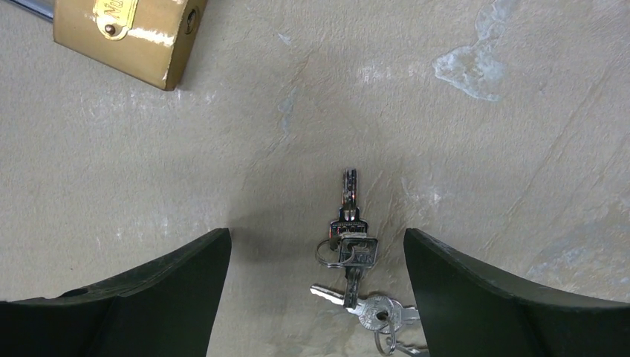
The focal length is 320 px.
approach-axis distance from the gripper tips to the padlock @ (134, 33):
1.5 in
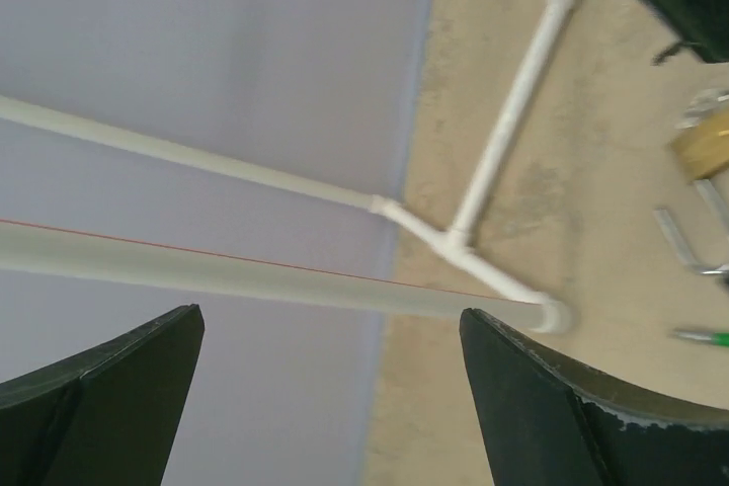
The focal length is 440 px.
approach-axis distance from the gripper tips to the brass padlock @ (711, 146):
9.0 in
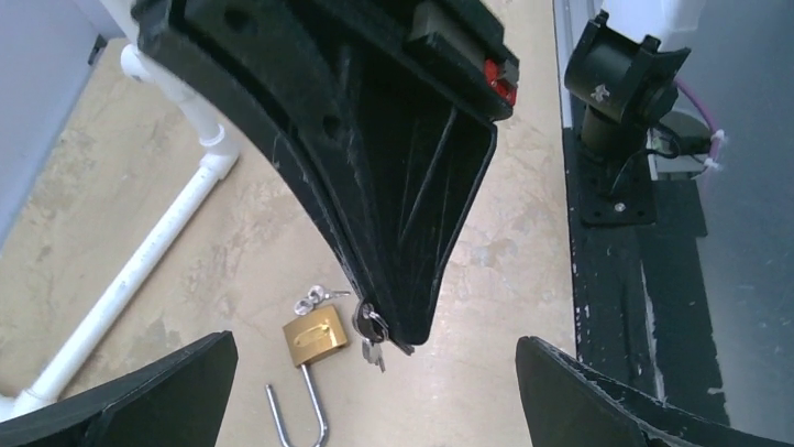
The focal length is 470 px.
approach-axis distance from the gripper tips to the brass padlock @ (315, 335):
7.0 in
